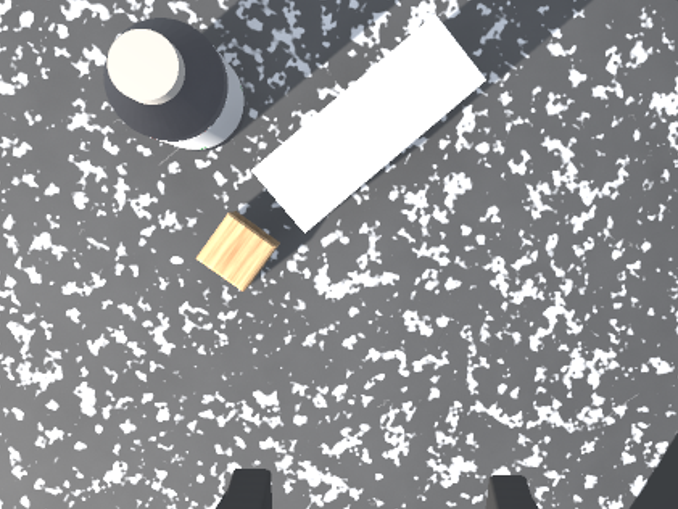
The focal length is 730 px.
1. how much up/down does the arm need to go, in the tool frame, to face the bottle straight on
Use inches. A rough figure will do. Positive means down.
-2
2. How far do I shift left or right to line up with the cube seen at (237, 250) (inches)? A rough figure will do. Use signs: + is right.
-3
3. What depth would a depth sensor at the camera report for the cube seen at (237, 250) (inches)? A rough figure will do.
16
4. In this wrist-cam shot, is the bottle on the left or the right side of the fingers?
left
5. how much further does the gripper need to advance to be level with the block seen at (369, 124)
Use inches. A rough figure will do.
11
